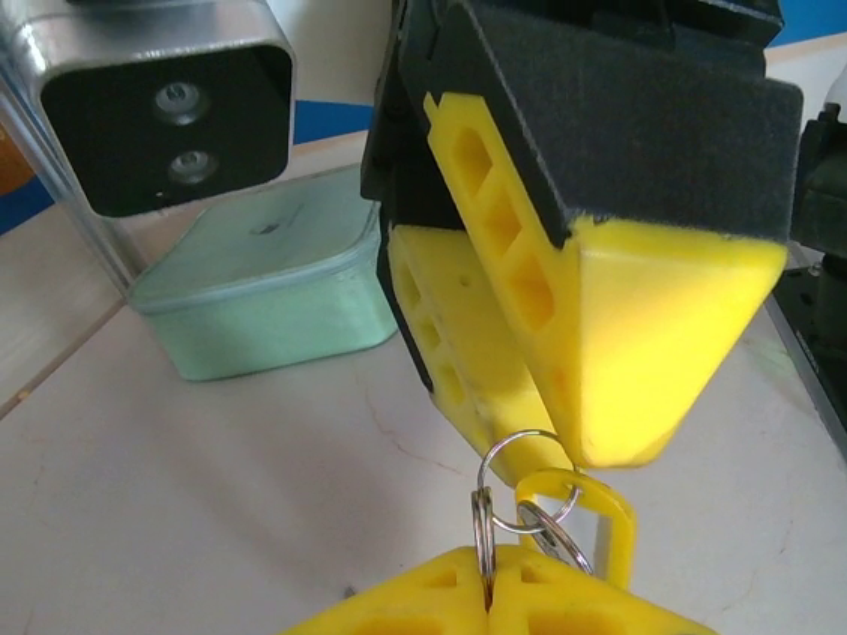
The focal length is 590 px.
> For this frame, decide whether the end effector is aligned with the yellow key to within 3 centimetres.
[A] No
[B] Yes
[B]
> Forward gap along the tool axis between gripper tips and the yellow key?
2.0 centimetres
